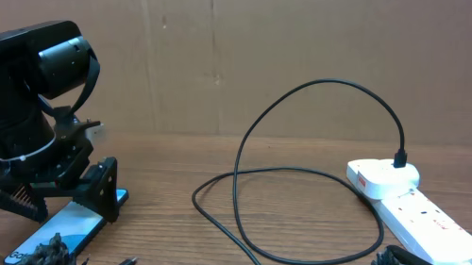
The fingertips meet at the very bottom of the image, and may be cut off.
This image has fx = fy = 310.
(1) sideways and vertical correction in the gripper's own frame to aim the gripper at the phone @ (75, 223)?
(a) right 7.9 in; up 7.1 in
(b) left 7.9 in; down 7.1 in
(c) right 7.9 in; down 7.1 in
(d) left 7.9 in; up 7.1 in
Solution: (b)
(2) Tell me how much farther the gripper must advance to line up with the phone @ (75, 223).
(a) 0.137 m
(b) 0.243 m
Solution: (b)
